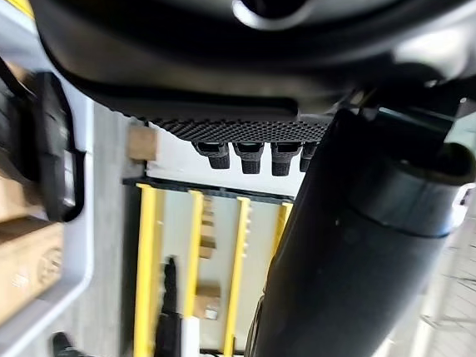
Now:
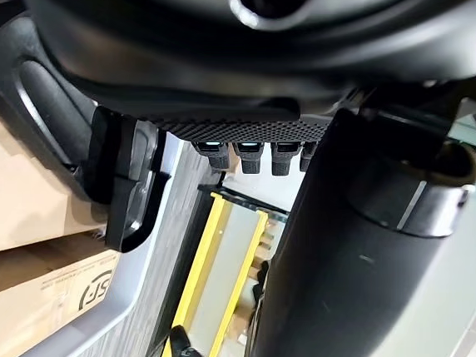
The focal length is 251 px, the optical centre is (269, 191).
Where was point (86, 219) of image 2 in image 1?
[22, 201]
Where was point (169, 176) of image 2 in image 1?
[87, 153]
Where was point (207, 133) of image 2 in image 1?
on the gripper
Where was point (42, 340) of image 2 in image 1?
[14, 308]
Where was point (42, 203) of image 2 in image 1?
out of view
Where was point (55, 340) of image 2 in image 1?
[26, 306]
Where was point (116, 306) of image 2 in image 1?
[73, 277]
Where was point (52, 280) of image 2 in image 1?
[8, 251]
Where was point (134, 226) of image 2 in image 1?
[68, 202]
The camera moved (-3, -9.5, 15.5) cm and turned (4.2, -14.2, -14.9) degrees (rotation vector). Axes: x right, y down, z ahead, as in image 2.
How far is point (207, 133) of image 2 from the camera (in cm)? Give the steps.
In image 1: it moves with the camera, so can't triangulate
Depth ~ 9.0 cm
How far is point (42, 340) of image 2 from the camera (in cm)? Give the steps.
In image 1: (14, 308)
Lens distortion: small
Without the rotation = (14, 308) rotated by (-4.2, 14.2, 14.9) degrees = (94, 254)
Parallax in y = 254 - 340 = -86 px
Pixels from centre = 254 - 191 = 63 px
Depth = (focal length * move down - pixels from centre * move ahead) / parallax = (251 * (-9.5) - 63 * 15.5) / (-86) = (-2384.5 - 976.5) / (-86) = -3361 / (-86) = 39.1 cm
